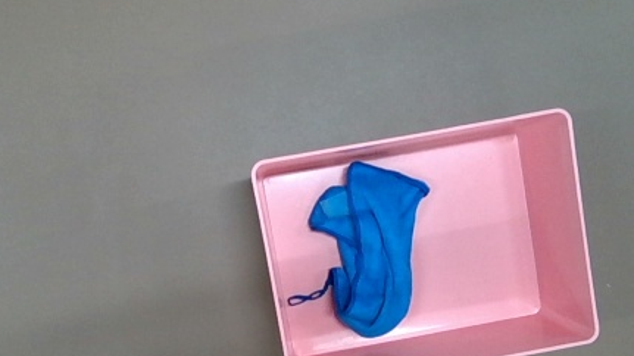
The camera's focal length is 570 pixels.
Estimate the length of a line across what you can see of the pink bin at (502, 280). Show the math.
Physical size: about 33.5 cm
Edge pixels: (271, 280), (584, 225)
Size in pixels = sqrt((584 - 271)^2 + (280 - 225)^2) = 318 px
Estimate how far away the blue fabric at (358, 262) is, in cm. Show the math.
Physical size: about 17.5 cm
Edge pixels: (345, 322), (381, 169)
Size in pixels = sqrt((381 - 345)^2 + (322 - 169)^2) = 157 px
Distance = focal length * physical size / size in pixels = 570 * 17.5 / 157 = 63.5 cm
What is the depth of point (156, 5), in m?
0.634
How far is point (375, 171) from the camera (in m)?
0.635
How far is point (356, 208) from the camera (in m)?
0.628
